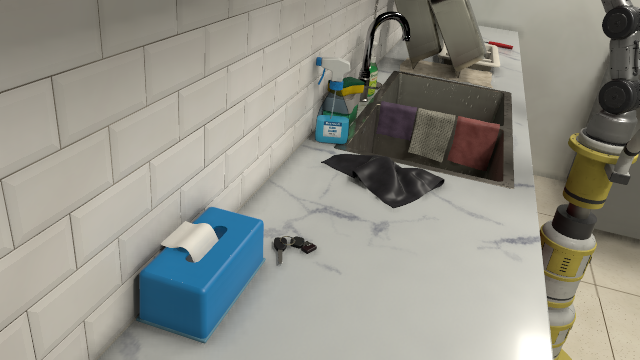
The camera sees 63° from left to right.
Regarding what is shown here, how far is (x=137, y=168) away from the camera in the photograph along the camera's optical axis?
0.645 metres

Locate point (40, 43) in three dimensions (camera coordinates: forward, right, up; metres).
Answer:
(0.455, -0.242, 0.118)

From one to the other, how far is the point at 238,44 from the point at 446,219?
0.530 meters

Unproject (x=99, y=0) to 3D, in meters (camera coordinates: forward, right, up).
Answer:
(0.514, -0.215, 0.175)

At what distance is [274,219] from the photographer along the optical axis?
3.233 ft

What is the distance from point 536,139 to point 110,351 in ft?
10.160

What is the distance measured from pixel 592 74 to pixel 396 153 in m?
1.955

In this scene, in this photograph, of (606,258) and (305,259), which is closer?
(305,259)

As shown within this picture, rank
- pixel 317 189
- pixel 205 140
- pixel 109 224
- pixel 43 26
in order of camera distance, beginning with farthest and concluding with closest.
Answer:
pixel 317 189
pixel 205 140
pixel 109 224
pixel 43 26

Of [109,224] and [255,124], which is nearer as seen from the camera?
[109,224]

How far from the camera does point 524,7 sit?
298.7cm

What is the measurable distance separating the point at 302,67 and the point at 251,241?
1.699 feet

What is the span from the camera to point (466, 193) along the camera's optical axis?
1163 mm

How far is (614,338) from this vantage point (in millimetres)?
2066

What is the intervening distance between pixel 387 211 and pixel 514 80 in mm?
1277

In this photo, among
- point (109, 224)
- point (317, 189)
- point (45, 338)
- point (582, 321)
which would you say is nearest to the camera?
point (45, 338)

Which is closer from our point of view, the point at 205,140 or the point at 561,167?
the point at 205,140

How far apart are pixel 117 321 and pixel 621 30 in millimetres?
1321

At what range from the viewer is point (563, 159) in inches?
128.78

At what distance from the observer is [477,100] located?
193.1 centimetres

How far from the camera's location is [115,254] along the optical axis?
640mm

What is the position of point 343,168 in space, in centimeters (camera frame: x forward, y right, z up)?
(120.5, 5.4, 2.6)

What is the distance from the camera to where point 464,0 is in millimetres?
1892
